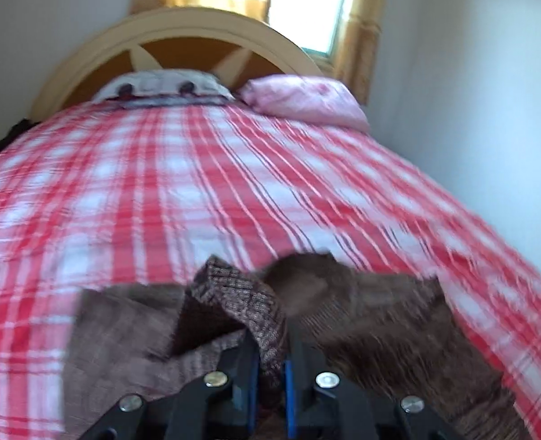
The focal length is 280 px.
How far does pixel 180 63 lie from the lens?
128.5 cm

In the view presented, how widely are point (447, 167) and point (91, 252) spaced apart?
77.51 inches

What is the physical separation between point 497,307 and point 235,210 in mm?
465

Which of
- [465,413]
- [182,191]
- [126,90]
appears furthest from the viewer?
[126,90]

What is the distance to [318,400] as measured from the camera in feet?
0.21

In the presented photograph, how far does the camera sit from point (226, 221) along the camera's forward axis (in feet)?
1.28

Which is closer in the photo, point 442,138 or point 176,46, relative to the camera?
point 176,46

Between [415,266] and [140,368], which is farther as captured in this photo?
[415,266]

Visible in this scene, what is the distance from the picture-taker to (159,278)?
0.28 meters

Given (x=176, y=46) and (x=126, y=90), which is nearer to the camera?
(x=126, y=90)

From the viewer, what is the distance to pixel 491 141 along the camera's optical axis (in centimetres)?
122.1

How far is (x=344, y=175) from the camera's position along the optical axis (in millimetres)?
657

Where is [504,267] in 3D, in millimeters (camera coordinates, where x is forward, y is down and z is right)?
(445, 85, 526)

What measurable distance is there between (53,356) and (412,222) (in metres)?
0.61

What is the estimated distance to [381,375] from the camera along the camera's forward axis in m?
0.21

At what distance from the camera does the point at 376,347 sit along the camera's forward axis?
0.23 metres

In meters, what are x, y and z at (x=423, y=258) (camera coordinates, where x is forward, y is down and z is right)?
(0.405, 0.057, 0.255)

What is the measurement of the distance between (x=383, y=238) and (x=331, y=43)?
168.0cm

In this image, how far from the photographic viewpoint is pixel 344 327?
0.26m

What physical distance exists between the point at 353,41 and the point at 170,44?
3.588 feet

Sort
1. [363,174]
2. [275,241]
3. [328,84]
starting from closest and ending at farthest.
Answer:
[275,241]
[363,174]
[328,84]

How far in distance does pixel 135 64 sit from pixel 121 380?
61.47 inches

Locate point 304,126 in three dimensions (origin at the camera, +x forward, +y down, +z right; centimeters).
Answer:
(108.5, -38.7, 14.0)
